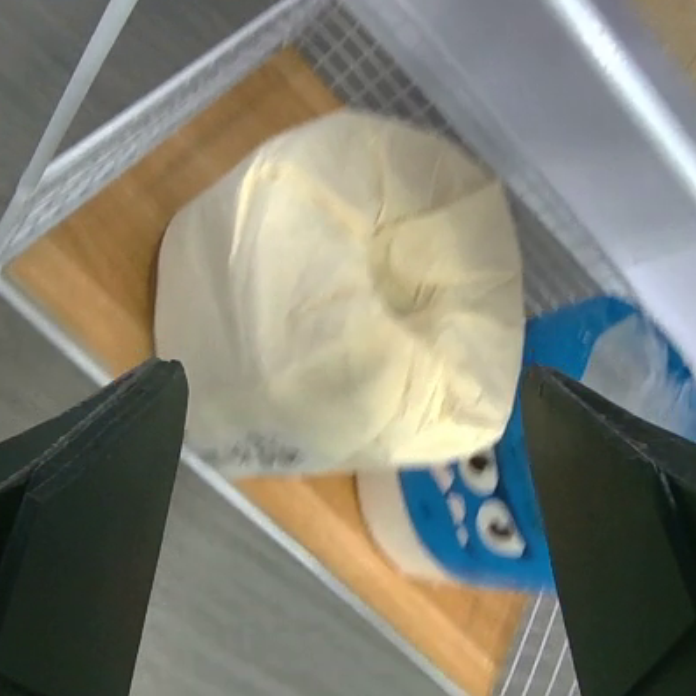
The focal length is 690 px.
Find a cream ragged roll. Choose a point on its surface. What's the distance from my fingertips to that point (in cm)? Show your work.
Where the fingertips would meet: at (352, 384), depth ≈ 14.9 cm
Cream ragged roll: at (340, 318), depth ≈ 18.9 cm
Forward = object depth - fingertip depth = 18.9 - 14.9 = 4.0 cm
Right of the fingertips ≈ -0.4 cm
Down from the fingertips ≈ -1.3 cm
Straight-line distance = √(forward² + right² + down²) = √(4.0² + (-0.4)² + (-1.3)²) = 4.2 cm
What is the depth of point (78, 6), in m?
0.317
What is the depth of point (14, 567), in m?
0.078
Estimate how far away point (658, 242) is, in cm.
48.9
